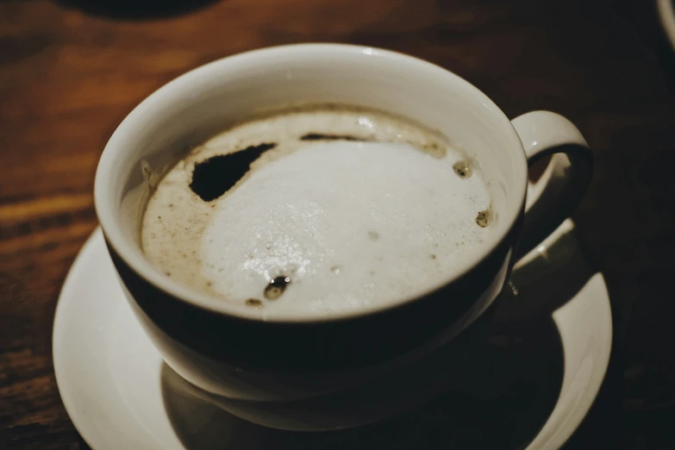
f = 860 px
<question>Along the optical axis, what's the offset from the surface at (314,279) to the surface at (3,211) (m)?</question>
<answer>0.081 m</answer>
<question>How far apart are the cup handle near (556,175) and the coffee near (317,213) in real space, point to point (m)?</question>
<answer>0.060 m</answer>
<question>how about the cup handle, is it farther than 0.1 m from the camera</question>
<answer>yes</answer>
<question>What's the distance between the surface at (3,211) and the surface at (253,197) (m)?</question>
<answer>0.101 m</answer>
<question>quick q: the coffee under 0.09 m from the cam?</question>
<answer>no</answer>
